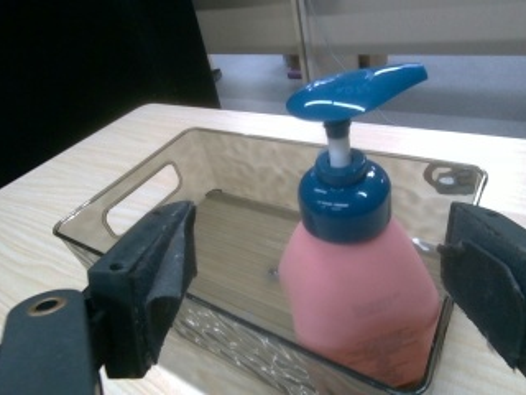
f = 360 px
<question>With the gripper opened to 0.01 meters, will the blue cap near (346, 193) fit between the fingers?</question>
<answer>Nope</answer>
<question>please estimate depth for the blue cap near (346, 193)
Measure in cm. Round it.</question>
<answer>14 centimeters</answer>
